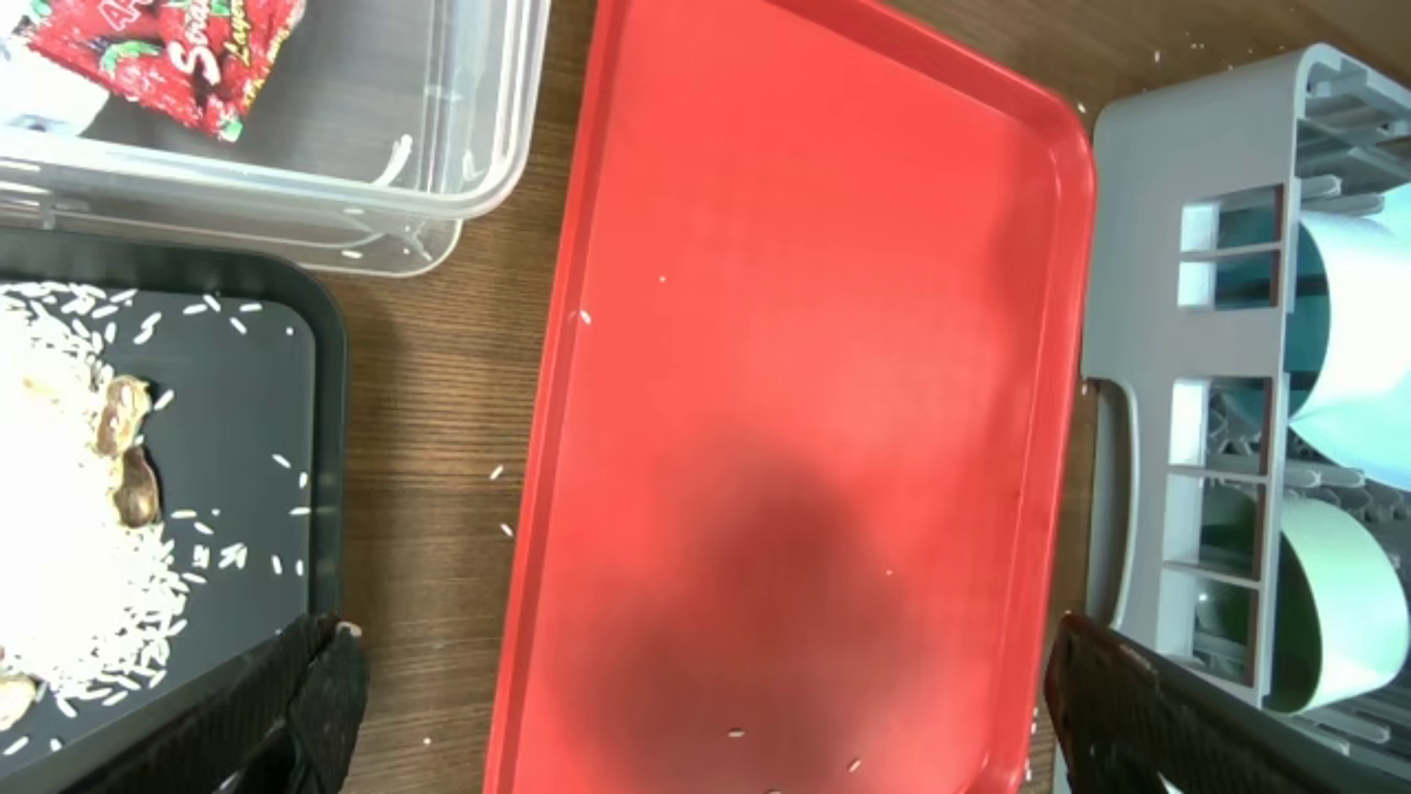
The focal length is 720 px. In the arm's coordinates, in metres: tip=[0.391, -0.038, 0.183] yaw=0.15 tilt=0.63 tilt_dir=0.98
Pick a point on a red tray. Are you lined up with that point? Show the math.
Red tray: pixel (810, 353)
Going straight down, the gripper lands at: (476, 483)
Error right in the image ≈ 0.150 m
Error up in the image ≈ 0.054 m
Image right, in the arm's axes = (cos(yaw), sin(yaw)) = (cos(0.15), sin(0.15)) = (0.989, 0.149)
Image up, in the arm's axes = (-sin(yaw), cos(yaw)) = (-0.149, 0.989)
Move = error right × image right + error up × image up = 0.150 × (0.989, 0.149) + 0.054 × (-0.149, 0.989) = (0.140, 0.076) m
Target = tip + move = (0.391, -0.038) + (0.140, 0.076) = (0.531, 0.038) m
Length of the move = √(0.140² + 0.076²) = 0.159 m
Lined up (within 0.02 m)? 0.159 ≥ 0.02, so no
